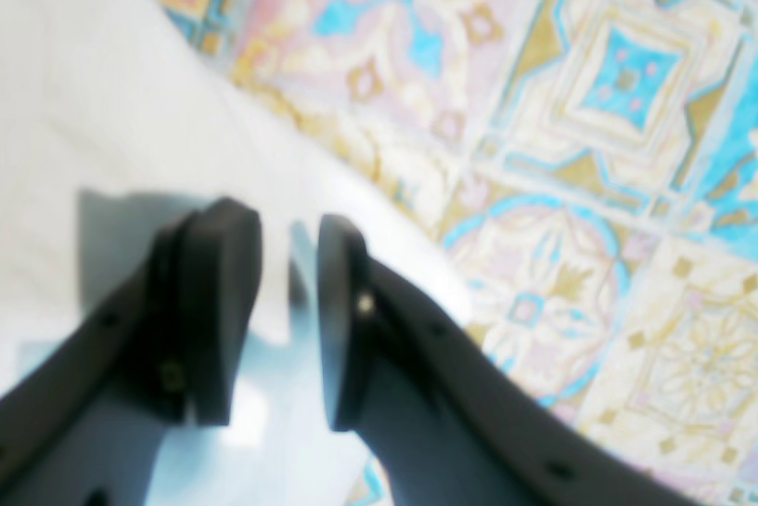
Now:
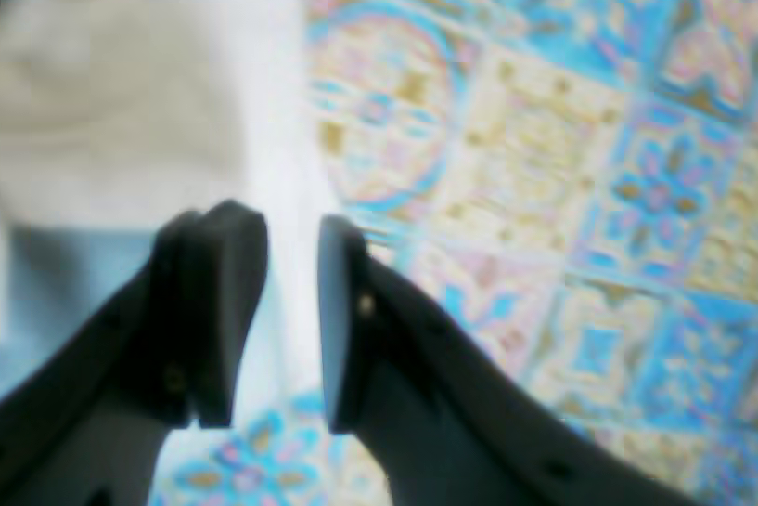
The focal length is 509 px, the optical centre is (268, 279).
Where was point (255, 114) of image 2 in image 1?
hidden
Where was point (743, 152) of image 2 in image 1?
out of view
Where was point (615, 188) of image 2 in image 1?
out of view
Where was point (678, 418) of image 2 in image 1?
out of view
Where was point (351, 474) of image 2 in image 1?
out of view
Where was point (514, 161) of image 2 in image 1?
[686, 365]
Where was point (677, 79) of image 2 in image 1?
out of view
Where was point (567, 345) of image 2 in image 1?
out of view
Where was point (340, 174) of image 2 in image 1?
hidden
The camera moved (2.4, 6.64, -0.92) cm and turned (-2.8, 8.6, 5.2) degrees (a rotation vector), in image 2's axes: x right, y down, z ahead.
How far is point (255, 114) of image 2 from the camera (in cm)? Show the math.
Same point in image 1: hidden, so can't triangulate
Depth by eye ≈ 20.2 cm
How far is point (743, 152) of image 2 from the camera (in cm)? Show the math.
Same point in image 1: out of view, so can't triangulate
Depth by eye ≈ 28.4 cm
